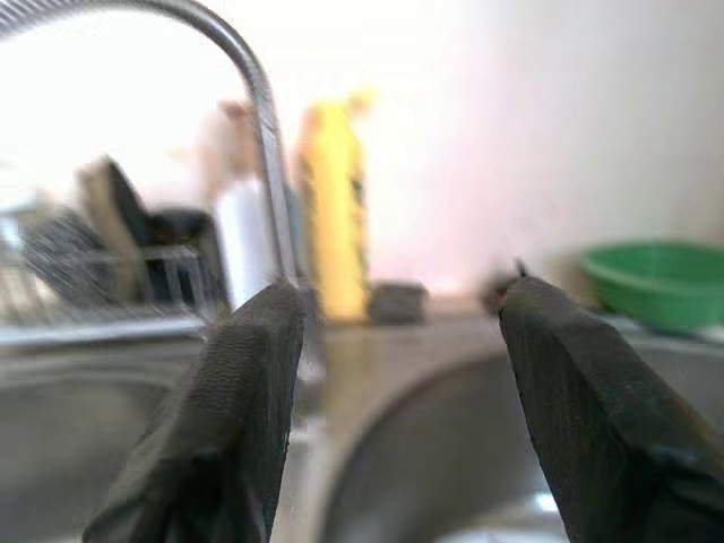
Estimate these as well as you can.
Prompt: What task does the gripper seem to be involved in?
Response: It seems to be doing a kitchen chore at a sink, perhaps handling or washing dishes.

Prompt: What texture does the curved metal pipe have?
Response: The curved metal pipe has a ribbed texture with fine rings along it.

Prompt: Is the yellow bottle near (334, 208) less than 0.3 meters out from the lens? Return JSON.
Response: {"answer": false}

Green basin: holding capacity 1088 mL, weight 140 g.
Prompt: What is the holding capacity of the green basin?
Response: The holding capacity of the green basin is 1088 mL.

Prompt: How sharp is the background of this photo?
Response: The background is blurry and out of focus.

